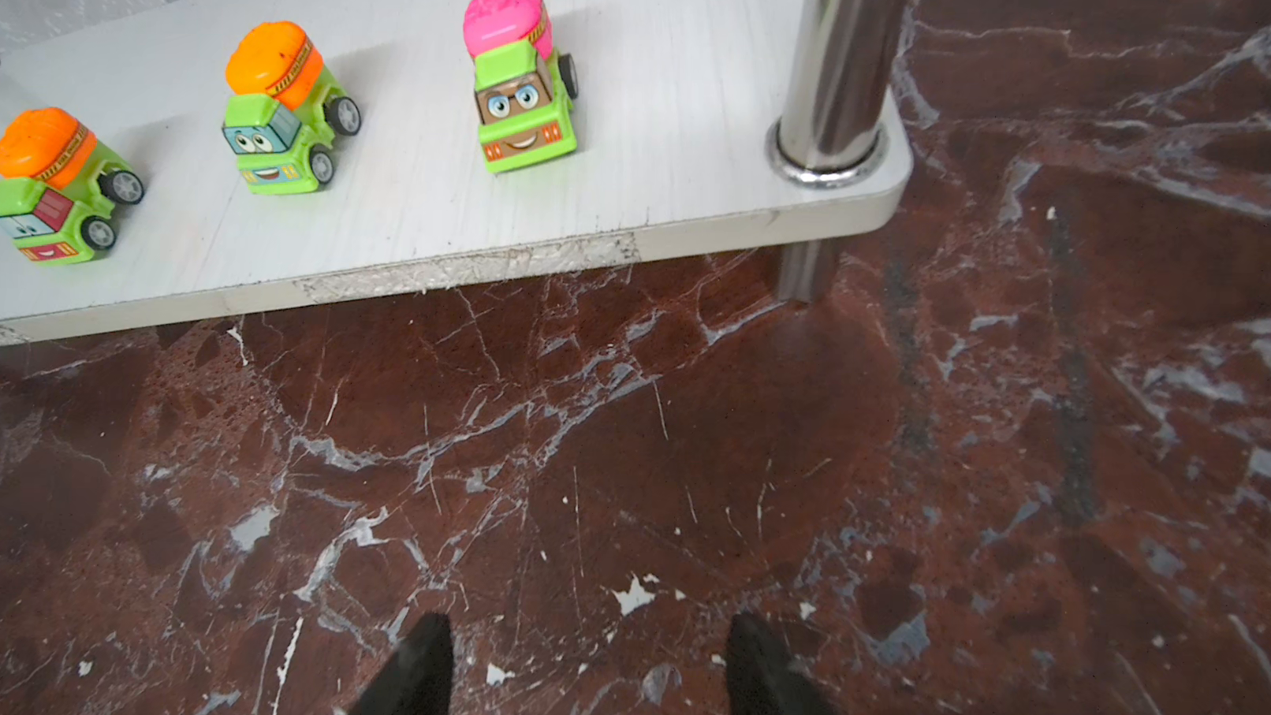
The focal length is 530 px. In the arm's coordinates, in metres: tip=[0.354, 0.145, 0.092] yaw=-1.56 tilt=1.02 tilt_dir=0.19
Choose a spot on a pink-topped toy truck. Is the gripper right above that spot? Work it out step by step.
Pink-topped toy truck: pixel (525, 76)
Spot straight below the gripper: (648, 650)
Gap right in the image ≈ -0.011 m
Gap up in the image ≈ 0.130 m
Image right, in the arm's axes = (cos(yaw), sin(yaw)) = (cos(-1.56), sin(-1.56)) = (0.011, -1.000)
Image up, in the arm's axes = (-sin(yaw), cos(yaw)) = (1.000, 0.011)
Move = gap right × image right + gap up × image up = -0.011 × (0.011, -1.000) + 0.130 × (1.000, 0.011) = (0.130, 0.012) m
Target = tip + move = (0.354, 0.145) + (0.130, 0.012) = (0.484, 0.157) m
Distance to move = √(0.130² + 0.012²) = 0.131 m
Lined up (within 0.02 m)? 0.131 ≥ 0.02, so no
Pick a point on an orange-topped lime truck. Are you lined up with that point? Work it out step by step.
Orange-topped lime truck: pixel (294, 108)
Spot straight below the gripper: (648, 650)
Gap right in the image ≈ -0.097 m
Gap up in the image ≈ 0.151 m
Image right, in the arm's axes = (cos(yaw), sin(yaw)) = (cos(-1.56), sin(-1.56)) = (0.011, -1.000)
Image up, in the arm's axes = (-sin(yaw), cos(yaw)) = (1.000, 0.011)
Move = gap right × image right + gap up × image up = -0.097 × (0.011, -1.000) + 0.151 × (1.000, 0.011) = (0.150, 0.099) m
Target = tip + move = (0.354, 0.145) + (0.150, 0.099) = (0.504, 0.244) m
Distance to move = √(0.150² + 0.099²) = 0.180 m
Lined up (within 0.02 m)? 0.180 ≥ 0.02, so no
